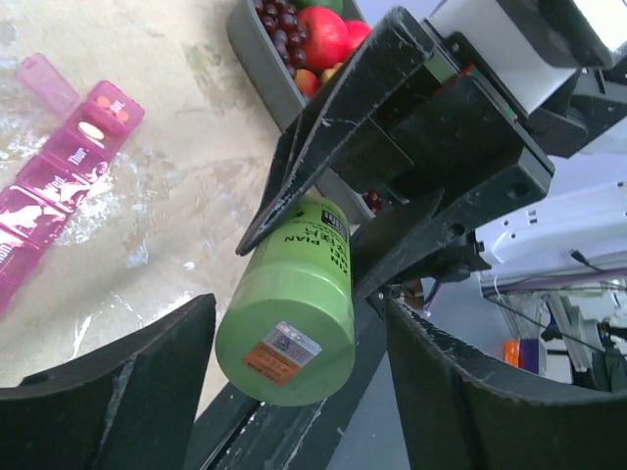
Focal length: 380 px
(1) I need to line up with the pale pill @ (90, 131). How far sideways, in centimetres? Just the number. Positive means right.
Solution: -17.3
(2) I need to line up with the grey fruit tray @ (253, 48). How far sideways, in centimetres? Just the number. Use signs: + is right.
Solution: -6.3
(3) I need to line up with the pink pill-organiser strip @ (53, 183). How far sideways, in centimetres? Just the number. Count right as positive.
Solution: -17.5
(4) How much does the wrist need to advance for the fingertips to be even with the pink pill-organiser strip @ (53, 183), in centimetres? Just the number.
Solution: 12.2
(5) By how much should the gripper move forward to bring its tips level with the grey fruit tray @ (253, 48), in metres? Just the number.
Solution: 0.359
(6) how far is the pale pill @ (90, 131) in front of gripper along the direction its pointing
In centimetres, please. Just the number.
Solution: 18.5
